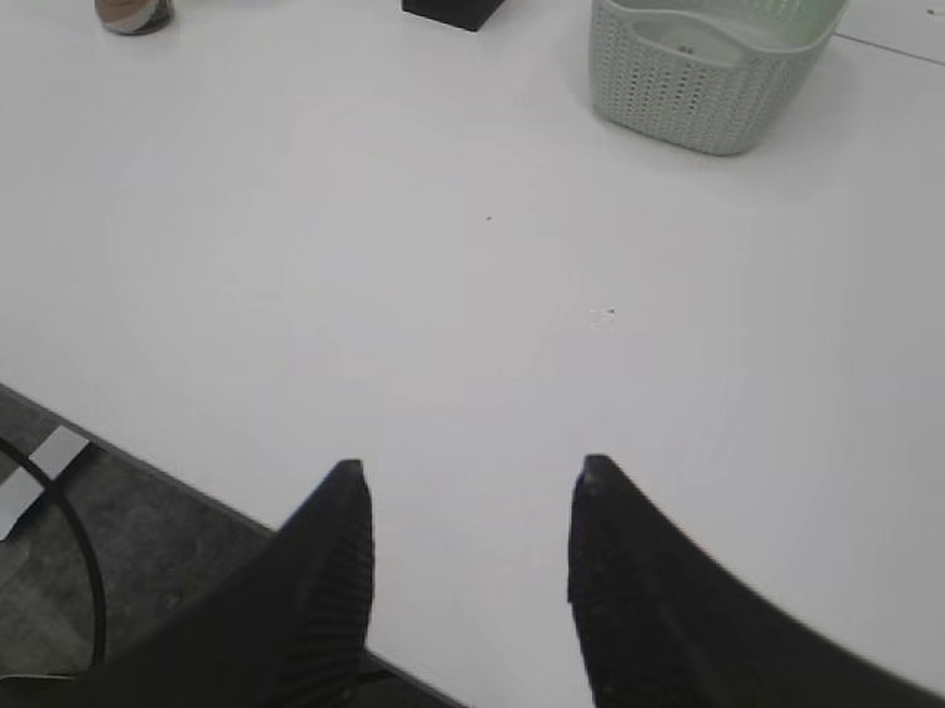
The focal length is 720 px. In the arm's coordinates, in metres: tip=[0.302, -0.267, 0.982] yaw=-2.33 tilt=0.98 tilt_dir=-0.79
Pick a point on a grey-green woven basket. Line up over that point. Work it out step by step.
Grey-green woven basket: pixel (706, 68)
Spot straight below the gripper: (438, 659)
Error right in the image ~ 0.161 m
Error up in the image ~ 0.328 m
Image right, in the arm's axes = (cos(yaw), sin(yaw)) = (cos(-2.33), sin(-2.33)) = (-0.688, -0.725)
Image up, in the arm's axes = (-sin(yaw), cos(yaw)) = (0.725, -0.688)
Move = error right * image right + error up * image up = 0.161 * (-0.688, -0.725) + 0.328 * (0.725, -0.688) = (0.127, -0.342) m
Goal = tip + move = (0.302, -0.267) + (0.127, -0.342) = (0.429, -0.609) m
Distance to move = sqrt(0.127**2 + (-0.342)**2) = 0.365 m
Lined up before moving (within 0.02 m)? 0.365 >= 0.02, so no
